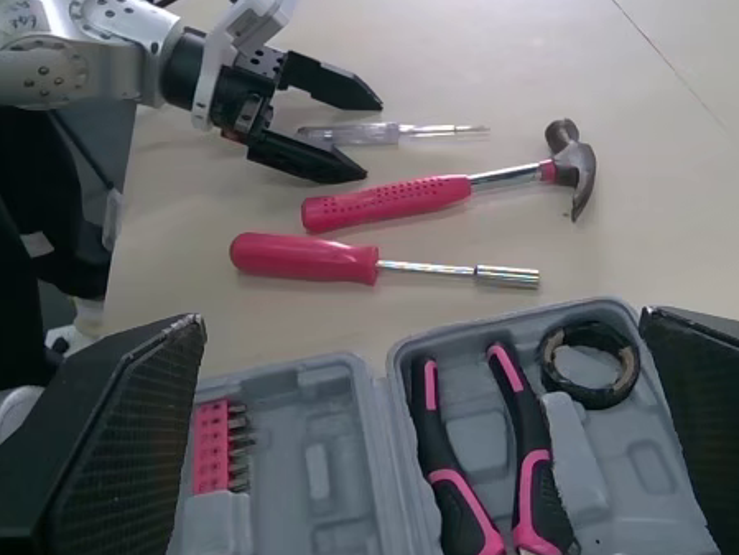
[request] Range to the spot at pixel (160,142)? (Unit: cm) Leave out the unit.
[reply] 49.8
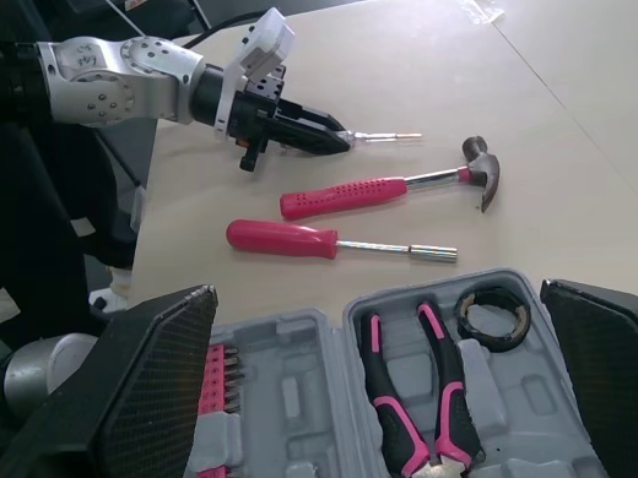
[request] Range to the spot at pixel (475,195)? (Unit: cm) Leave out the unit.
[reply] 40.2
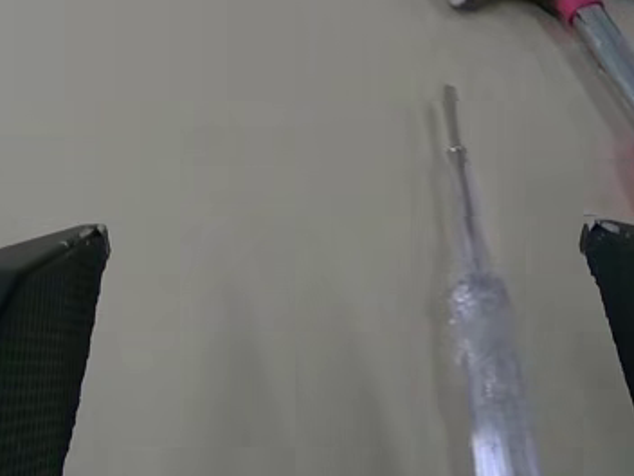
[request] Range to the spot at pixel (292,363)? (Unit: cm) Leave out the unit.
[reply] 15.9
